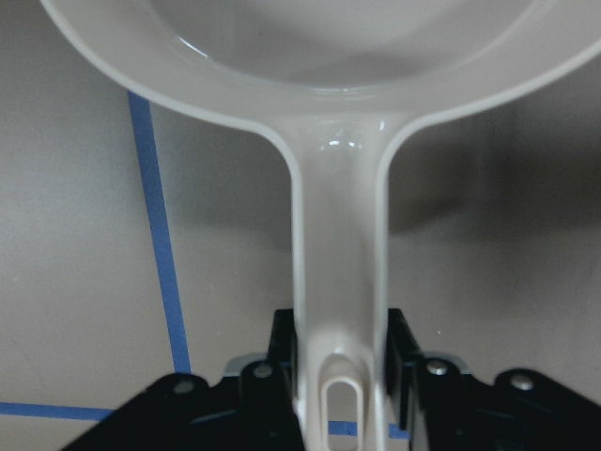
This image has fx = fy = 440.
Along the viewing axis, the spot at pixel (49,272) lies beyond the spot at pixel (385,356) by 3.7 inches.
In camera coordinates, the spot at pixel (397,44) has a depth of 7.1 inches.
Of the two, the spot at pixel (382,289) and the spot at pixel (464,255), the farther is the spot at pixel (464,255).
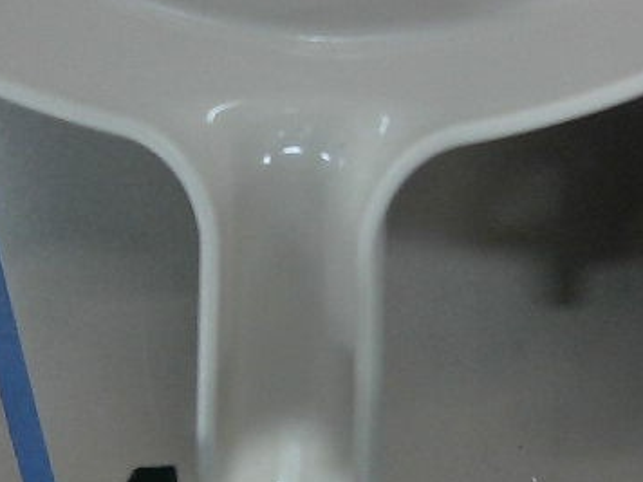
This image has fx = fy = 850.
In camera coordinates, the spot at pixel (631,444) has a depth of 8.7 inches.
Of the two, the spot at pixel (372,161) and the spot at pixel (629,130), the farther is the spot at pixel (629,130).
